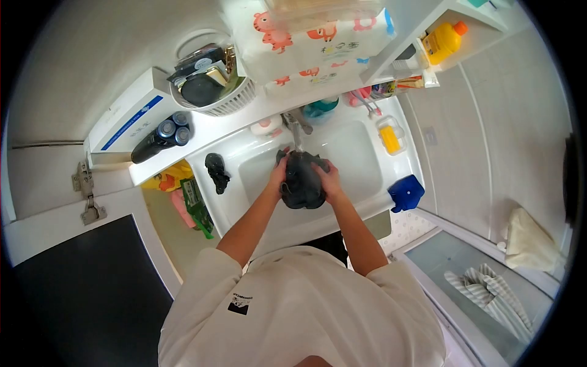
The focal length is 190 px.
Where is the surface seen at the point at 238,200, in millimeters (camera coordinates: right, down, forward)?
(-183, 78, 675)

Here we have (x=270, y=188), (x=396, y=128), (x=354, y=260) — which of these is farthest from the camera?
(x=396, y=128)

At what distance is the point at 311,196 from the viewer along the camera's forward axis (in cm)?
52.3

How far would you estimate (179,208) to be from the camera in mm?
889

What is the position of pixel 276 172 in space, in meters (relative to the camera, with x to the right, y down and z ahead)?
(-0.034, -0.022, 0.563)

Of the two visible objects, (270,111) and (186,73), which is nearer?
(186,73)

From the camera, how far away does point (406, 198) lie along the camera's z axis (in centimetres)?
60.1

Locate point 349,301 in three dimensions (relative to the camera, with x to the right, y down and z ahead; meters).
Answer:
(0.101, 0.201, 0.252)

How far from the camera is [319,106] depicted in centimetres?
45.4

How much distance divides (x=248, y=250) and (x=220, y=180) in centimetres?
28.1

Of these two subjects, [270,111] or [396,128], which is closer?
[270,111]

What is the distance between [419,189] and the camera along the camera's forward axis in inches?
23.33

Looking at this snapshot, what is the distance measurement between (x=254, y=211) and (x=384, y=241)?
1.46m

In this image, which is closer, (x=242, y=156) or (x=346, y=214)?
(x=346, y=214)

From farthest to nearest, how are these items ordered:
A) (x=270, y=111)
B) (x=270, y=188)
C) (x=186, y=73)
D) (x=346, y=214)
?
1. (x=270, y=188)
2. (x=346, y=214)
3. (x=270, y=111)
4. (x=186, y=73)

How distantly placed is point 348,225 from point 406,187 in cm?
33.1

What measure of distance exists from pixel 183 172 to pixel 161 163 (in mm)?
382

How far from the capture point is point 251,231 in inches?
18.19

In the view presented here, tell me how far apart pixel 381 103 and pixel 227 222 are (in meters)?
0.74

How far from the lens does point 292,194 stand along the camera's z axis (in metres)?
0.53

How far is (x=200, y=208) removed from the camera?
2.415ft

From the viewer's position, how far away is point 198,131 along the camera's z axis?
0.29 m

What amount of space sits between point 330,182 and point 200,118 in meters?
0.38
